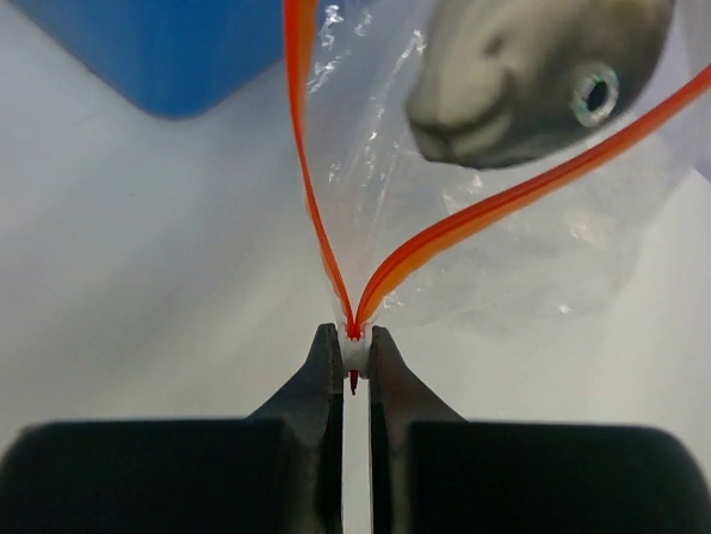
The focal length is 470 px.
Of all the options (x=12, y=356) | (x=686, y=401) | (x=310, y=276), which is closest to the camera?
(x=12, y=356)

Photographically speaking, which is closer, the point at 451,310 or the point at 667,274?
the point at 451,310

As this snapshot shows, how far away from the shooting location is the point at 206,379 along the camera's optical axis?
0.210 metres

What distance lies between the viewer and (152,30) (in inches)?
7.42

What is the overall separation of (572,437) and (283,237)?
230 mm

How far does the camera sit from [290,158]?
27.8 centimetres

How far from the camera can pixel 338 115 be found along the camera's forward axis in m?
0.292

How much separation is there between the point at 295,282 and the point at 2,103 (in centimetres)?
16.2

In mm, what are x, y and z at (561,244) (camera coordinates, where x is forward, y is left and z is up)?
(350, -156, 17)

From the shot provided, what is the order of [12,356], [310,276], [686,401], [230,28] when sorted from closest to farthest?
[12,356]
[230,28]
[310,276]
[686,401]

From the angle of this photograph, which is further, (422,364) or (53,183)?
(422,364)

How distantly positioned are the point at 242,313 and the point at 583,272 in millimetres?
256

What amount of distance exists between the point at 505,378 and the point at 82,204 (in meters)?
0.244

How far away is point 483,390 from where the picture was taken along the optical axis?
0.875 ft

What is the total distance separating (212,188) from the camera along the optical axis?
25.0 centimetres

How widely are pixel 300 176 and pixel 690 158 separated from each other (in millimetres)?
409

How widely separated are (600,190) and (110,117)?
0.362 metres

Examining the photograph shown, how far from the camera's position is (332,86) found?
29.3 centimetres

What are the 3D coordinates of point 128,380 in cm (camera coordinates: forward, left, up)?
(19.7, 9.6, -4.8)

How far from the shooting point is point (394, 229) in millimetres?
280

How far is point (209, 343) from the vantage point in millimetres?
216

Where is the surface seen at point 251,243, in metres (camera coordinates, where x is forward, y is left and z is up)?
(0.246, 0.055, 0.012)
